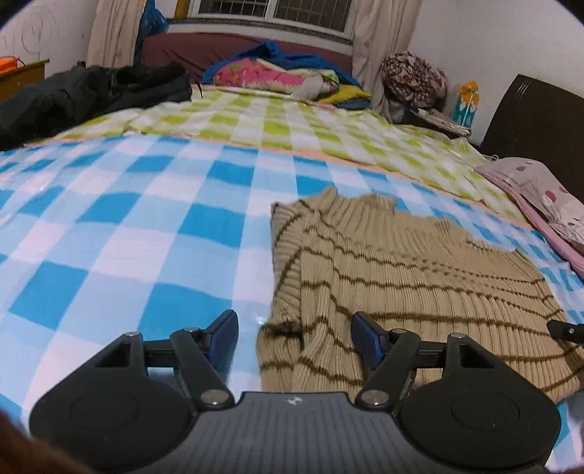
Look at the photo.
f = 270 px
Prompt: the black jacket at pixel [91, 91] further than 90 centimeters from cam
Response: no

Prompt: From the camera, how far is the blue checked sheet at pixel [128, 233]?
Response: 19.4 centimeters

Prompt: need distance the spot at pixel [108, 202] to the blue checked sheet at pixel [128, 233]
Response: 6.4 centimeters

Prompt: What is the distance between the beige ribbed sweater at pixel [412, 270] and the black jacket at pixel [91, 91], measured point to point?
Response: 70.9 centimeters

Prompt: I want to know how far the beige ribbed sweater at pixel [412, 270] is from the camera.
Response: 19.3 centimeters

Prompt: Any idea how far the spot at pixel [101, 89] is from the spot at pixel [183, 178]?
Response: 48.3 centimeters

Prompt: Distance of the spot at pixel [218, 201] from the lens?
Response: 26.2 centimeters

Prompt: Can you tell how far the green checked sheet at pixel [292, 128] is from the camera?
Response: 54.1 centimeters

